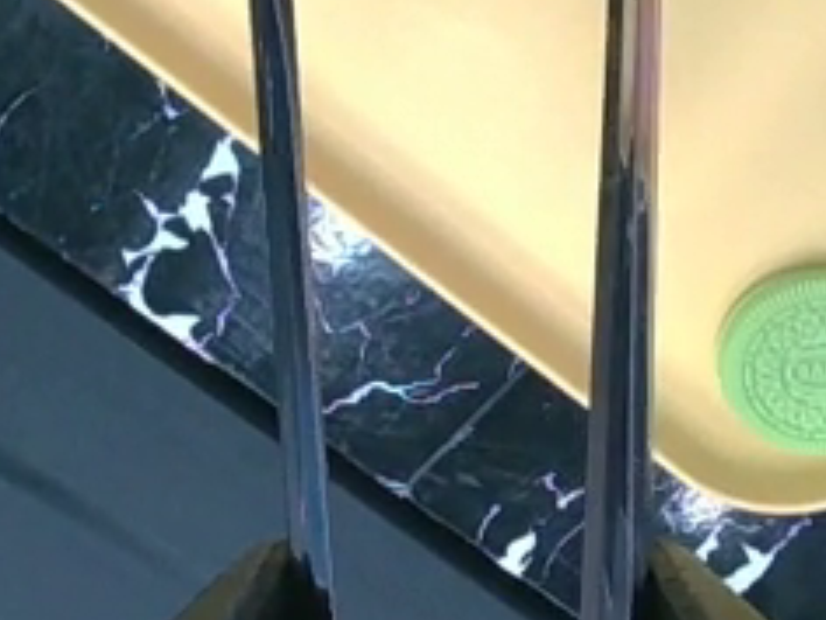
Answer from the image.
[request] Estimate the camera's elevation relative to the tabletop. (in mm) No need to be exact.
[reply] 278 millimeters.
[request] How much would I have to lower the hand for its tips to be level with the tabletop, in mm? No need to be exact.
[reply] 159 millimeters.
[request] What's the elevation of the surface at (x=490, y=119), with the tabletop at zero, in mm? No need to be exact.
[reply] 0 millimeters.
